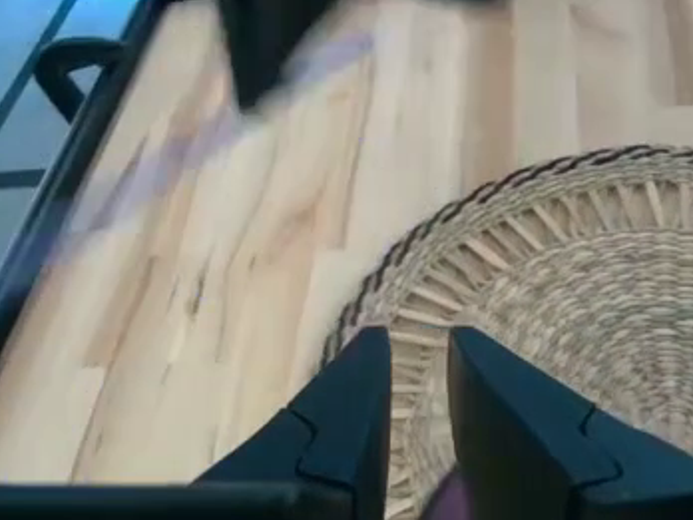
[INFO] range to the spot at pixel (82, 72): 26.0 inches
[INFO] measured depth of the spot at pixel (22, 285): 19.9 inches
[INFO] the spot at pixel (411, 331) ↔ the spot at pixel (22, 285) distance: 12.4 inches
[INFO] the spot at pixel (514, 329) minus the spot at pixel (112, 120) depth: -9.1 inches
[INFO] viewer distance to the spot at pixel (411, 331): 15.3 inches
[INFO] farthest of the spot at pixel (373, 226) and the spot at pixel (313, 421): the spot at pixel (373, 226)
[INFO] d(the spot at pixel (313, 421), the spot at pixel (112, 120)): 23.3 inches
